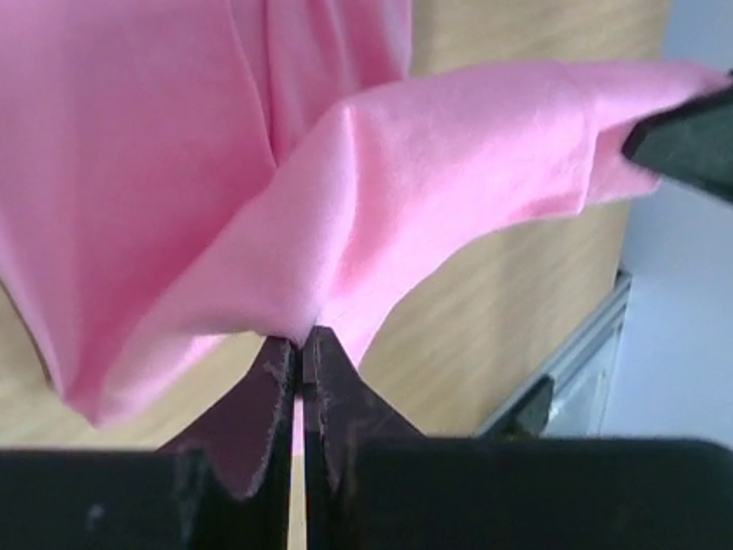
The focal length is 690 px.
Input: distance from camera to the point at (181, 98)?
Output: 25 centimetres
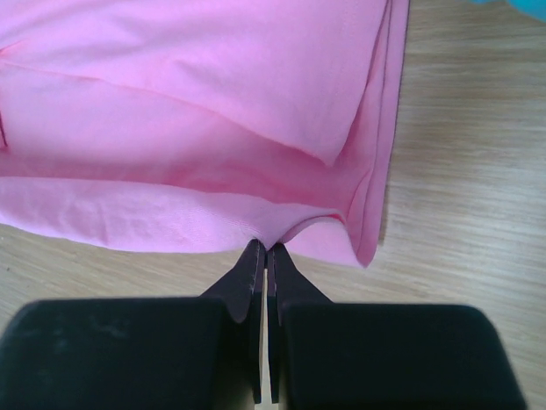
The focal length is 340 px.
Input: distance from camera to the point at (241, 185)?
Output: 25 centimetres
